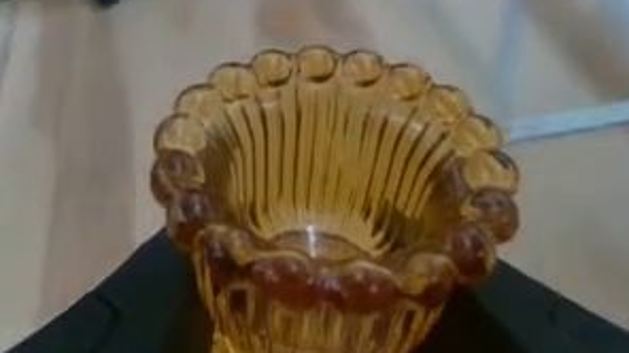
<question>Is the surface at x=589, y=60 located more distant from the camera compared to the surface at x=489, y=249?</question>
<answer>yep</answer>
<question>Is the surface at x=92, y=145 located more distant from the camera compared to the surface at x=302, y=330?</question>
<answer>yep</answer>
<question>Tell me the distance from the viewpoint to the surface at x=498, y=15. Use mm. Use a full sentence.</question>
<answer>The range from the camera to the surface at x=498, y=15 is 464 millimetres.</answer>
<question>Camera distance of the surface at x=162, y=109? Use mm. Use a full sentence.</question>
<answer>The distance from the camera to the surface at x=162, y=109 comes out to 414 millimetres.</answer>
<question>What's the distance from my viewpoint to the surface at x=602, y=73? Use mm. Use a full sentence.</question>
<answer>The surface at x=602, y=73 appears at a camera distance of 415 millimetres.</answer>
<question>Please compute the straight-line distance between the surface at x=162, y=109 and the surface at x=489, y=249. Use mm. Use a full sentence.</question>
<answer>The real-world distance between the surface at x=162, y=109 and the surface at x=489, y=249 is approximately 356 millimetres.</answer>
